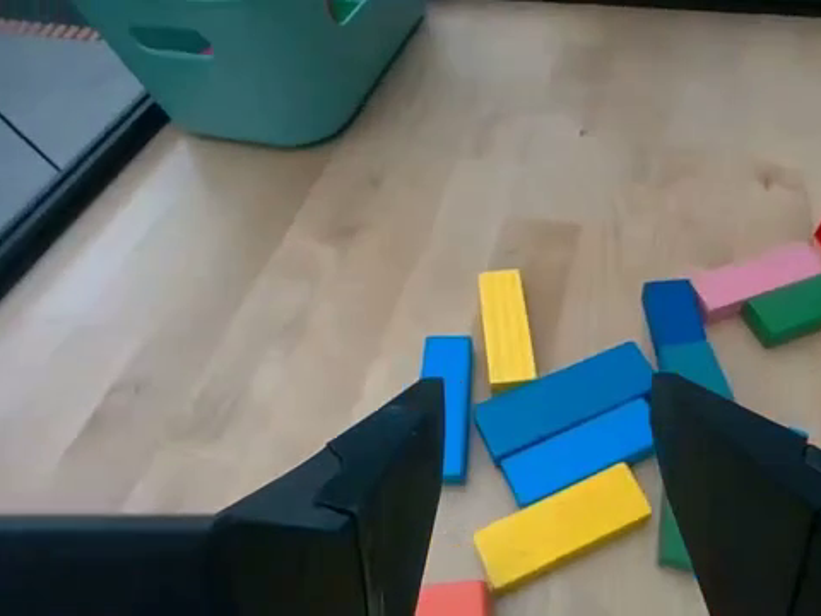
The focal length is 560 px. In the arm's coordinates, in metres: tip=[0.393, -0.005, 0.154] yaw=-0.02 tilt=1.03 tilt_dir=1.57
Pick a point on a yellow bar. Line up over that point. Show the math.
Yellow bar: pixel (561, 527)
Going straight down, the gripper lands at: (532, 593)
Error right in the image ≈ 0.013 m
Error up in the image ≈ 0.021 m
Image right, in the arm's axes = (cos(yaw), sin(yaw)) = (cos(-0.02), sin(-0.02)) = (1.000, -0.020)
Image up, in the arm's axes = (-sin(yaw), cos(yaw)) = (0.020, 1.000)
Move = error right × image right + error up × image up = 0.013 × (1.000, -0.020) + 0.021 × (0.020, 1.000) = (0.013, 0.021) m
Goal = tip + move = (0.393, -0.005) + (0.013, 0.021) = (0.406, 0.016) m
Length of the move = √(0.013² + 0.021²) = 0.025 m
Lined up before the move (within 0.02 m)? 0.025 ≥ 0.02, so no
